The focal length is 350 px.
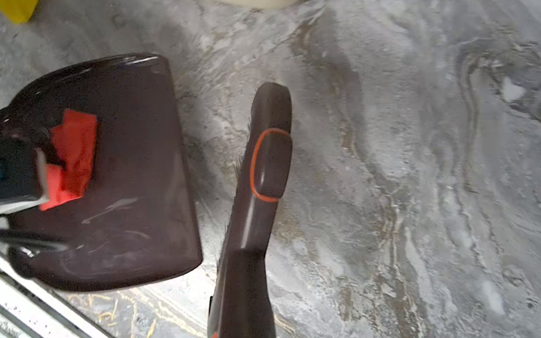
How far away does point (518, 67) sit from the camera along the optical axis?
1.114ft

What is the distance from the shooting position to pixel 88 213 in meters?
0.27

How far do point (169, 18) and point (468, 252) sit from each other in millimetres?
349

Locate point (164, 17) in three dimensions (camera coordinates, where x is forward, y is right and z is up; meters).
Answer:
(0.337, -0.104, 0.137)

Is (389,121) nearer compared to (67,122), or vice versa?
(67,122)

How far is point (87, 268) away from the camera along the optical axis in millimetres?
267

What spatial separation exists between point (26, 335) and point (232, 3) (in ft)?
1.22

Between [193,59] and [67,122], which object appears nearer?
[67,122]

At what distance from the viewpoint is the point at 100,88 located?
27.3 cm

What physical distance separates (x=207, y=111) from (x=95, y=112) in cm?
10.3

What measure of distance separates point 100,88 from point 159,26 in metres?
0.10

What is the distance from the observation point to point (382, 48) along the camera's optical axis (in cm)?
33.8

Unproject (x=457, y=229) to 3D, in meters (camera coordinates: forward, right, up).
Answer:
(0.341, 0.172, -0.053)

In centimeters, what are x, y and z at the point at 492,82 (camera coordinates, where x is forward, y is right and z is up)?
(34.0, 20.1, 7.3)

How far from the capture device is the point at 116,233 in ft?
0.89

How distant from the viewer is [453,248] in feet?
1.12

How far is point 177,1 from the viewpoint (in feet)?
1.11

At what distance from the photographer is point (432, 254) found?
341mm

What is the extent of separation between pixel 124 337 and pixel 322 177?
24.6 centimetres

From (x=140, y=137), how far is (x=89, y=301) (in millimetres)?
179
